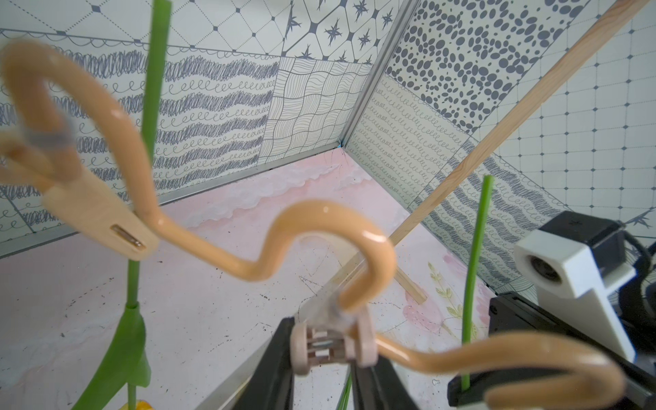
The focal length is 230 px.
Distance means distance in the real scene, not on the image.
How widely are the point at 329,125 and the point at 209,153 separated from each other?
415 mm

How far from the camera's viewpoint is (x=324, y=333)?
0.08 m

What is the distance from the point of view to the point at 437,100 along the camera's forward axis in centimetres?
66.8

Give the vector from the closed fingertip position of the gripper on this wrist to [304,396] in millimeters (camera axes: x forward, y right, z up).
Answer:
(249, -28, -226)

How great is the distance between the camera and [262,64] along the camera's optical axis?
44.5 cm

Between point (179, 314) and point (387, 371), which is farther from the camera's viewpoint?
point (179, 314)

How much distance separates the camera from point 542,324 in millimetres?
176

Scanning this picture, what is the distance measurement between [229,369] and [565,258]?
394mm

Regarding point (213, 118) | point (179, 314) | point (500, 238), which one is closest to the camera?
point (179, 314)

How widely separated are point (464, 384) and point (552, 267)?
0.308ft

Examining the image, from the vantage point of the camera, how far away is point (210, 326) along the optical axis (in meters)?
0.35

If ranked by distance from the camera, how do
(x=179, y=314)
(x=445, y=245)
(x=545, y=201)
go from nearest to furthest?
1. (x=179, y=314)
2. (x=545, y=201)
3. (x=445, y=245)

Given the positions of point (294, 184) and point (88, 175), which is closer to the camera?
point (88, 175)

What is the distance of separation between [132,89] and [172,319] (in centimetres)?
31.8

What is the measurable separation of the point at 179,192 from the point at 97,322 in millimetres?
247

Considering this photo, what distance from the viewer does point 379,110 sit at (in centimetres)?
79.1

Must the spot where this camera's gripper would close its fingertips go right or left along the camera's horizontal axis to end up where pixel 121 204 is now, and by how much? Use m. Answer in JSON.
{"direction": "left", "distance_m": 0.070}

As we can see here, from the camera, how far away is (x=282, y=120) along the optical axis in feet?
1.94

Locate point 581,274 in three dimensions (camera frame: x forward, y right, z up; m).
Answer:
(0.135, 0.151, -0.041)

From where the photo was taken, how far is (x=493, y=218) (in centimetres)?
66.9

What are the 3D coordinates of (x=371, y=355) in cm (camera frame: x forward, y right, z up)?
(6.9, 1.5, -4.4)

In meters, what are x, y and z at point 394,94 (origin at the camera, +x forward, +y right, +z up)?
(0.743, 0.229, 0.318)

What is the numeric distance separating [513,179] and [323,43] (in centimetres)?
58.4

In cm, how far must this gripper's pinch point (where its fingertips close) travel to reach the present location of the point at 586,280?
16.0

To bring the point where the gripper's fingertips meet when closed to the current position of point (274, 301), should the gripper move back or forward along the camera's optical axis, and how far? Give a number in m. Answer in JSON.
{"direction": "forward", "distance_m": 0.320}

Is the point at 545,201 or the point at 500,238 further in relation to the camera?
the point at 500,238

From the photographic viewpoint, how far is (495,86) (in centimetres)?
57.2
